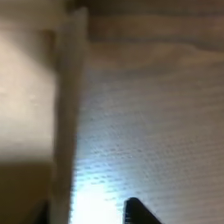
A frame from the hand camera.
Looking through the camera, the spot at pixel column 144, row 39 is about 15.8 centimeters away.
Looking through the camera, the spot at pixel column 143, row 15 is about 15.5 centimeters away.
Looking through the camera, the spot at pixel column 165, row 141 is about 17.5 centimeters away.
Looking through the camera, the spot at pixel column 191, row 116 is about 17.3 centimeters away.
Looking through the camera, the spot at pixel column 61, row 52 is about 15.1 centimeters away.
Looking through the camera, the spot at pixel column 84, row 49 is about 15.5 centimeters away.
